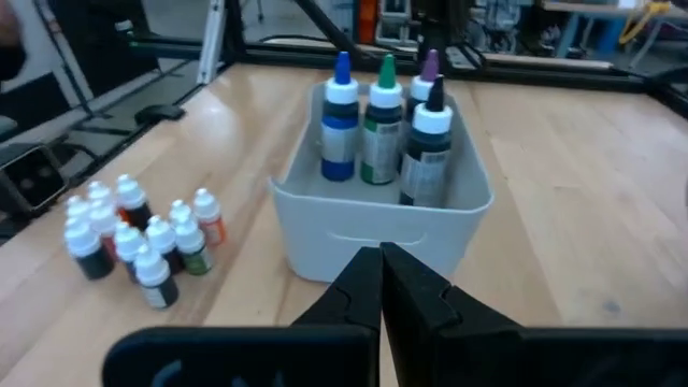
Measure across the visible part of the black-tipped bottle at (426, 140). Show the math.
Physical span ≈ 3.2 cm
Opposite edges: (408, 138), (450, 144)
Span in the image = √((450 − 408)² + (144 − 138)²) = 42 px
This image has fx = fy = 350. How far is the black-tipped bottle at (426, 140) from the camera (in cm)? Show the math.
Distance = focal length × physical span / span in the image = 350 × 3.2 / 42 = 26.7 cm
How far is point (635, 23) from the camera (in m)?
2.089
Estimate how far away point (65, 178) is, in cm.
31.7
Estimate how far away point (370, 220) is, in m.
0.204
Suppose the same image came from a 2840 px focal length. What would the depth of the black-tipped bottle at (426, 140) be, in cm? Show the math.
Distance = focal length × physical span / span in the image = 2840 × 3.2 / 42 = 216.4 cm
